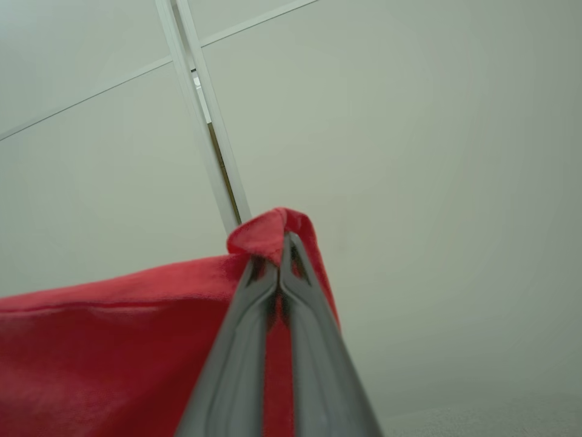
Is the spot at pixel column 444, row 133 more than 1.4 m from where the picture was taken?
no

Is the spot at pixel column 25, row 142 more than 0.5 m from where the picture was taken?
yes

Is the spot at pixel column 431, row 37 more than 0.54 m from where the picture was taken?
yes

Is the spot at pixel column 50, row 28 more than 0.6 m from where the picture was taken?
yes

Is the spot at pixel column 25, row 267 more than 0.39 m from where the picture was taken?
yes

Is the spot at pixel column 217, row 125 more than 2 m from where the picture was taken?
no

What distance is the spot at pixel column 481, row 187 from the camera at?
roughly 0.730 m

